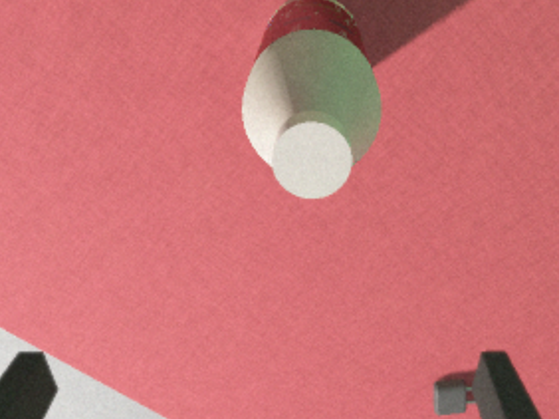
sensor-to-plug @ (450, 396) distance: 49 cm.
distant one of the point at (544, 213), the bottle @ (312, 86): The point at (544, 213).
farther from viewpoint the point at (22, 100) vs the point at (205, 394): The point at (205, 394).
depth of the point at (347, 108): 23 cm.
